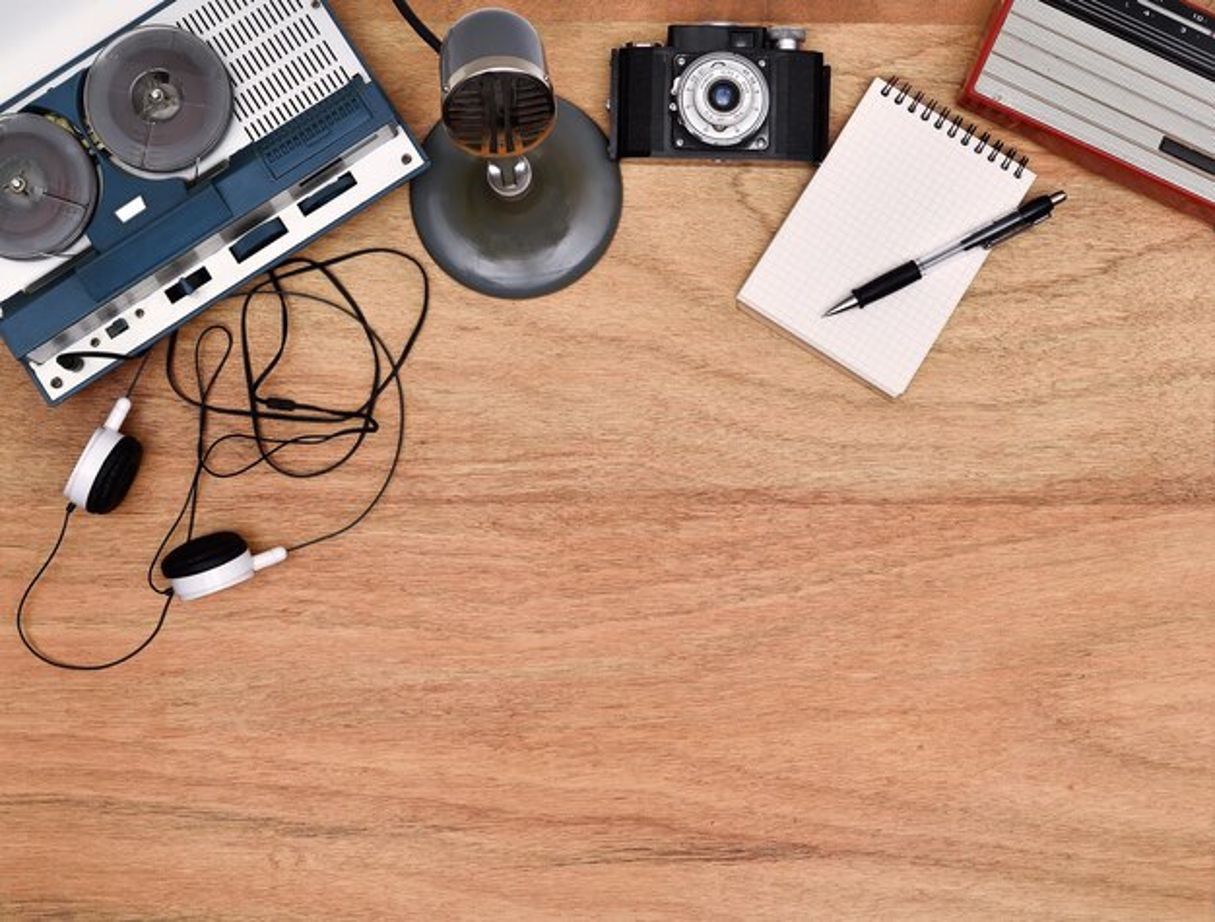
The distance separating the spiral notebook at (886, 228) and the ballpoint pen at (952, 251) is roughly 1.5 inches.
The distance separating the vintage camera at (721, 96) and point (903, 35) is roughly 4.3 inches.
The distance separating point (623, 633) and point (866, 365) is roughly 7.6 inches.
